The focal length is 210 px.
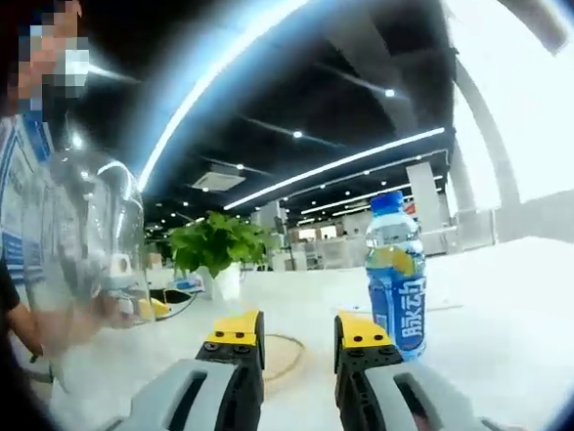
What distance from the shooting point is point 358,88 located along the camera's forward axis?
7.623 ft

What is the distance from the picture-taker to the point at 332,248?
293.3 cm

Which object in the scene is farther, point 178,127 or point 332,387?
point 178,127

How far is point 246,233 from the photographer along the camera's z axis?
667mm

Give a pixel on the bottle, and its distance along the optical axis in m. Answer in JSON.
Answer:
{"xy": [397, 278], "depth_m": 0.180}

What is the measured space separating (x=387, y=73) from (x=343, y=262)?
8.798 feet

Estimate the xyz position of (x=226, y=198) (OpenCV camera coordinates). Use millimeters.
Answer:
(-1603, -435, 5296)

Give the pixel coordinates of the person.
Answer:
[18,218]

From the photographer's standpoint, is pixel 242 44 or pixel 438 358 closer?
pixel 438 358

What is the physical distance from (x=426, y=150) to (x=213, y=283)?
4.945 metres

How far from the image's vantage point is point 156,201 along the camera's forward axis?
484.2 centimetres

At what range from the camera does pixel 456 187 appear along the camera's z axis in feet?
12.095

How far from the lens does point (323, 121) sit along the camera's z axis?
3007 millimetres

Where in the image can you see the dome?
[88,252]

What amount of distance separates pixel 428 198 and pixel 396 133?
1.976 metres

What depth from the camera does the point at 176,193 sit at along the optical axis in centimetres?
462.5

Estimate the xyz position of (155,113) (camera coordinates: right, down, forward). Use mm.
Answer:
(-1865, -1408, 2217)

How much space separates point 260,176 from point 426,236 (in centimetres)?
345.9

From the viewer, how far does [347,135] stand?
10.985ft

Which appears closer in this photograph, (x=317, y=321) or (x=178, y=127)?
(x=317, y=321)

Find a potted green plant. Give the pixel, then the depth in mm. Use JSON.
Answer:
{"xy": [218, 242], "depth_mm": 627}
